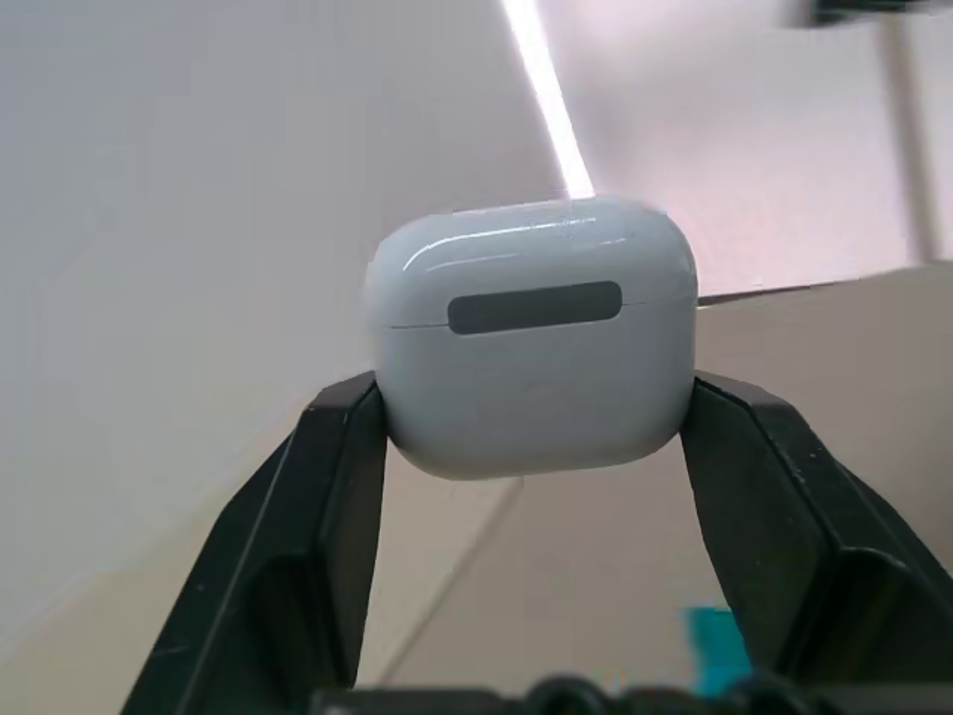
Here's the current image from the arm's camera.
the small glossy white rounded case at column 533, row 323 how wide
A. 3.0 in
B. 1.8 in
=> B. 1.8 in
